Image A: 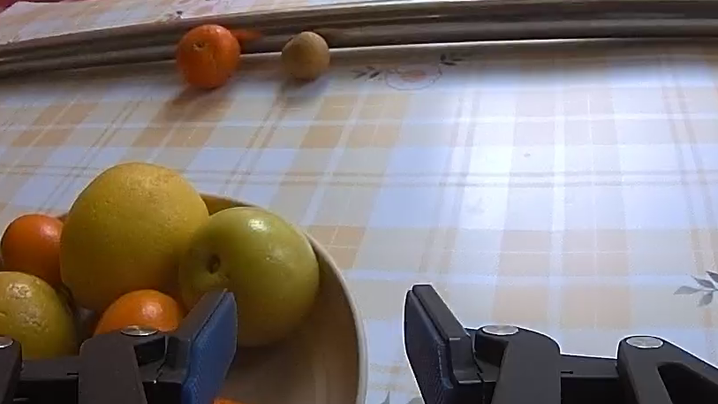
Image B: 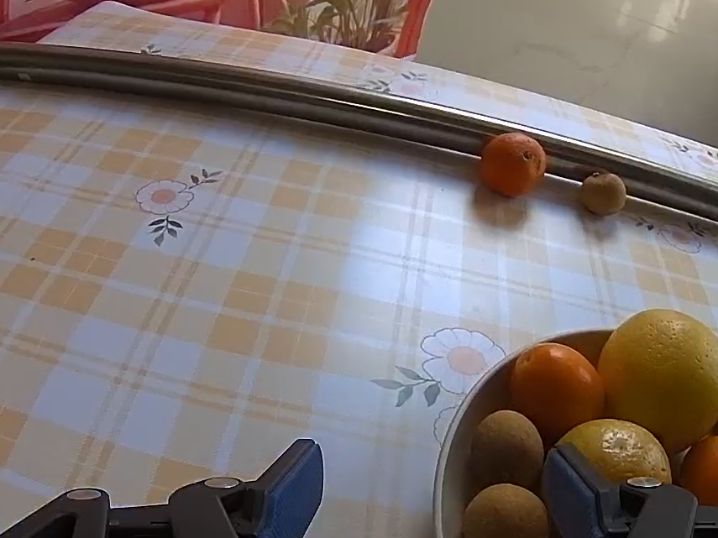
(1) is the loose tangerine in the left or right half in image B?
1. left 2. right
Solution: 2
